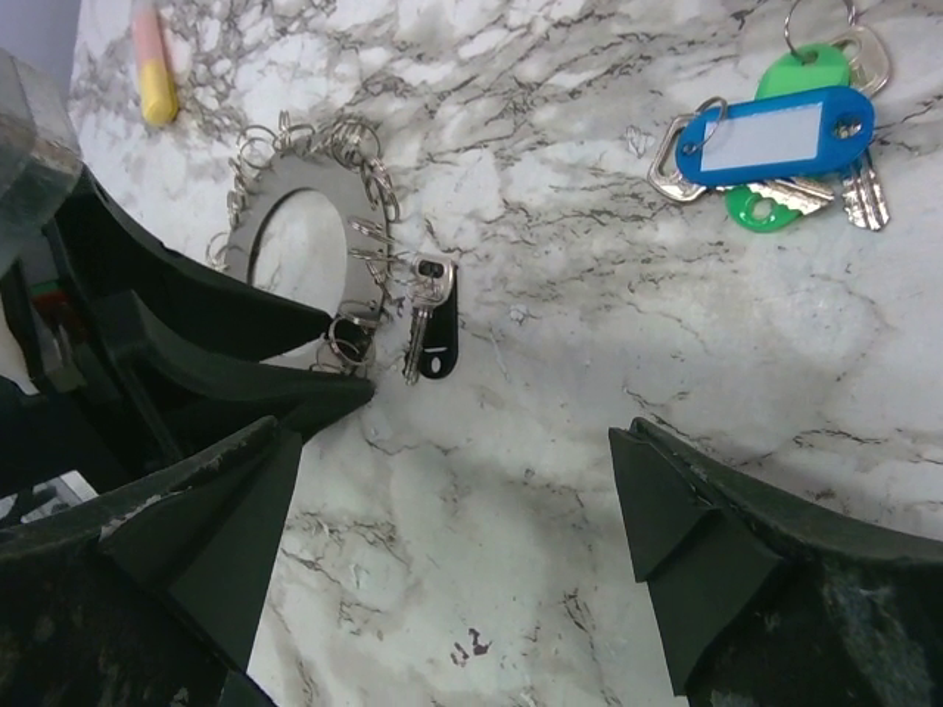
Q: Which sideways error, right or left from the camera's view, does the green tag at (x=827, y=67) have when the gripper is the reference?
A: right
Q: For a person standing where the camera is and facing the same way, which hand, right or left, is nearer to the green tag at (x=827, y=67)?
A: right
Q: Is the blue tag at (x=803, y=133) less or more of a hazard to an arm working on the right side of the view than to one on the left?
A: more
